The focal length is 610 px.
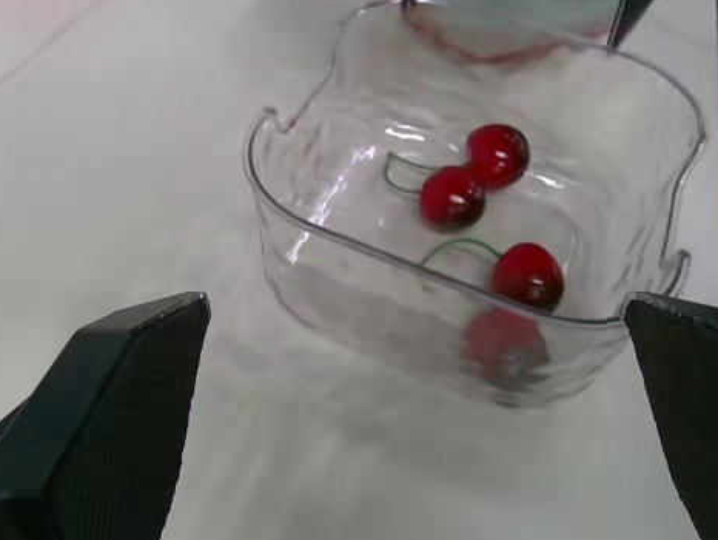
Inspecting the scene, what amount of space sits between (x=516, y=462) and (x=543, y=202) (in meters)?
0.13

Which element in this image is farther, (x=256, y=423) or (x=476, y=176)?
(x=476, y=176)

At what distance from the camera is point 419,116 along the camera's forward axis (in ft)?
1.06

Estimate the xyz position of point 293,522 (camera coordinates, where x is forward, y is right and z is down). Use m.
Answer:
(0.201, -0.022, 0.083)

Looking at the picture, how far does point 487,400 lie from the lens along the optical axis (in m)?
0.23

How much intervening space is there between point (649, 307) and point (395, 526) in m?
0.14

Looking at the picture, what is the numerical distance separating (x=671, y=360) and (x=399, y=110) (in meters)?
0.26

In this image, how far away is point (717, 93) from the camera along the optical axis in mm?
359

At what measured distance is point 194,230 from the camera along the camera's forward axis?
27.1cm

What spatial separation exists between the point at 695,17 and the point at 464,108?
0.21 meters

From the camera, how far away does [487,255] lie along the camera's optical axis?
0.902 feet

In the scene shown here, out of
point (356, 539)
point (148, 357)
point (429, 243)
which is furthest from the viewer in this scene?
point (429, 243)

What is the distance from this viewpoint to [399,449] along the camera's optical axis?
0.22 metres

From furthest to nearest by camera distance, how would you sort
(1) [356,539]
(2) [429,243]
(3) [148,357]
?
1. (2) [429,243]
2. (1) [356,539]
3. (3) [148,357]

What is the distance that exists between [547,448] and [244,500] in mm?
109

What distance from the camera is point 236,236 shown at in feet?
0.89

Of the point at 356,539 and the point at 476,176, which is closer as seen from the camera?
the point at 356,539

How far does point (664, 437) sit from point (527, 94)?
0.29 m

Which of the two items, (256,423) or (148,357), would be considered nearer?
(148,357)

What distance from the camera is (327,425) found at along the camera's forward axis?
223 millimetres

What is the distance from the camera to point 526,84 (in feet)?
1.15

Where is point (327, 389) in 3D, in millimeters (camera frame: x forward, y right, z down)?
(231, -12, 45)

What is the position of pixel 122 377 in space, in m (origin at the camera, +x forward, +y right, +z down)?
(0.069, -0.027, 0.012)
